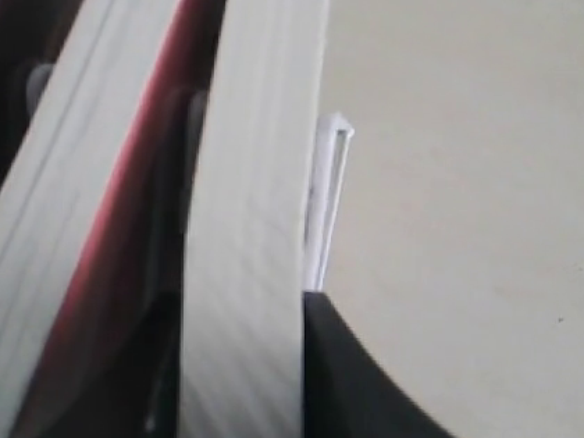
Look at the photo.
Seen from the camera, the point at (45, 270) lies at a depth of 0.093 metres.
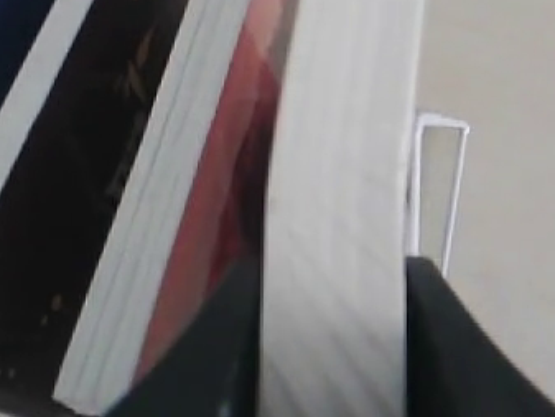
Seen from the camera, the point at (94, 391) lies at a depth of 0.170 metres.
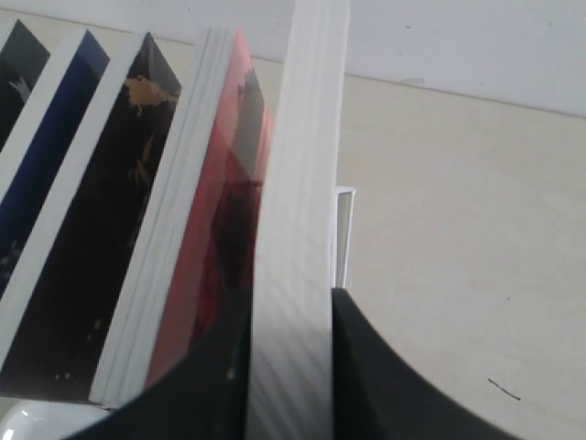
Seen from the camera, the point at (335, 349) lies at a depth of 0.089 metres.
